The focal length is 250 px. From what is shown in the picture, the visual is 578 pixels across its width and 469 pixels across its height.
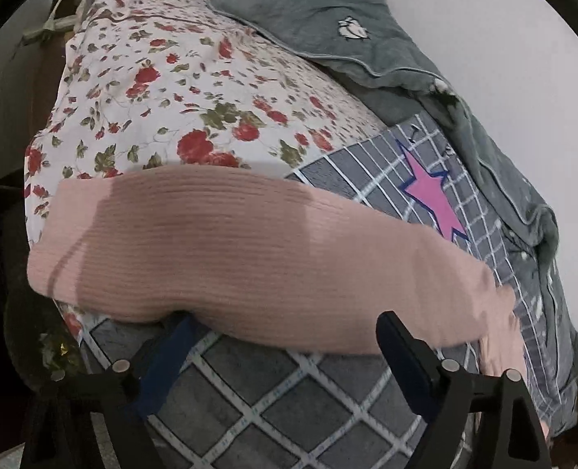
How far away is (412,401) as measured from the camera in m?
0.068

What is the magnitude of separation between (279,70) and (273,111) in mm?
115

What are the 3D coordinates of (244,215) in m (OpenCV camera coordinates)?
(-0.021, -0.009, 0.119)

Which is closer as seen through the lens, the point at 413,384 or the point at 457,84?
the point at 413,384

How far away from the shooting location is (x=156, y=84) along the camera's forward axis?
0.135m

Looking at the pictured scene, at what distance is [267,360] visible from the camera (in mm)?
104

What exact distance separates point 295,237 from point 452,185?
1.170ft

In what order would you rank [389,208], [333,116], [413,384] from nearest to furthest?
1. [413,384]
2. [389,208]
3. [333,116]

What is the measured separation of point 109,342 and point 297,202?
11.8cm

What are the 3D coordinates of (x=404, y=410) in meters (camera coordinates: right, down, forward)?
(0.069, 0.104, 0.110)

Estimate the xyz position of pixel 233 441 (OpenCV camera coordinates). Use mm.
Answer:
(-25, 93, 83)

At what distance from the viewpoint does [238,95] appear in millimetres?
169

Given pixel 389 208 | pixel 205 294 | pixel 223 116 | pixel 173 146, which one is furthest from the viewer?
pixel 389 208

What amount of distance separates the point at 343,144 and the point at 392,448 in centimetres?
23.9

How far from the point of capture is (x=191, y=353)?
0.095m

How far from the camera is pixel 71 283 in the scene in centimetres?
8.1

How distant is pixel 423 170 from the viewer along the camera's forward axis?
0.315m

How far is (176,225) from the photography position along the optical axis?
0.349 feet

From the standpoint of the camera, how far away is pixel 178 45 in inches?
6.09

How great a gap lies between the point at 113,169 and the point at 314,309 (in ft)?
0.446

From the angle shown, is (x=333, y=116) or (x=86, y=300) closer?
(x=86, y=300)

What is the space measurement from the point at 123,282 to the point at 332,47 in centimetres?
46.2

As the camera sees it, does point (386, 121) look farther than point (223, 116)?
Yes
